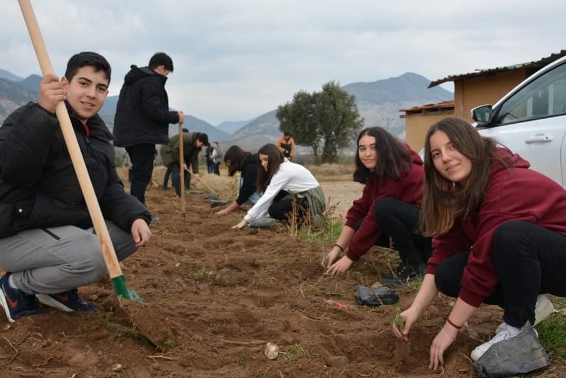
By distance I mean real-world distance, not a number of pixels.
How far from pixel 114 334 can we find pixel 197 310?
618 millimetres

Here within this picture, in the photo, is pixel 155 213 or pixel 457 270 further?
pixel 155 213

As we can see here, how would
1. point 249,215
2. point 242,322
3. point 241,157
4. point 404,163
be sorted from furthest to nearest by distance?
point 241,157
point 249,215
point 404,163
point 242,322

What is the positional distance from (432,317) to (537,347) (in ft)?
2.60

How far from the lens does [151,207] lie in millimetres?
8383

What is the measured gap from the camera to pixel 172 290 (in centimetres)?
378

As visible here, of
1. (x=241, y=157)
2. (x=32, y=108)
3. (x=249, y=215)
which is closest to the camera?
(x=32, y=108)

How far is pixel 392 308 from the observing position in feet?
10.9

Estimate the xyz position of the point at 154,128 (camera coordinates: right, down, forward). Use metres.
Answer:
(-1.48, -0.70, 6.36)

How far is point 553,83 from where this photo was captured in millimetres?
4426

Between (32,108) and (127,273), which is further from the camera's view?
(127,273)

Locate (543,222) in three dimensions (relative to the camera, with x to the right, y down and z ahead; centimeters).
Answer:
(111, 14, 234)

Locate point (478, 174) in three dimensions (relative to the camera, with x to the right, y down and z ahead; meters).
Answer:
(0.84, -0.06, 2.37)

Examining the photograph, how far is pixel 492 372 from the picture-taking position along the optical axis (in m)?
2.23

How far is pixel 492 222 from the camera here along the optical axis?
2.31m

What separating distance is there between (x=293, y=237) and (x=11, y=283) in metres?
3.01

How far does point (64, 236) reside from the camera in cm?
277

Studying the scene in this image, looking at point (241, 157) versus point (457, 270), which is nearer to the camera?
point (457, 270)

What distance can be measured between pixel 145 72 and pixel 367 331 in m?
4.50

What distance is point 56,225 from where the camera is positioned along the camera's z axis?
9.21ft

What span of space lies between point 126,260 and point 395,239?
2158mm

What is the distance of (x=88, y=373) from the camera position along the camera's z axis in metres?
2.25

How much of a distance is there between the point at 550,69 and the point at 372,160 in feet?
5.90
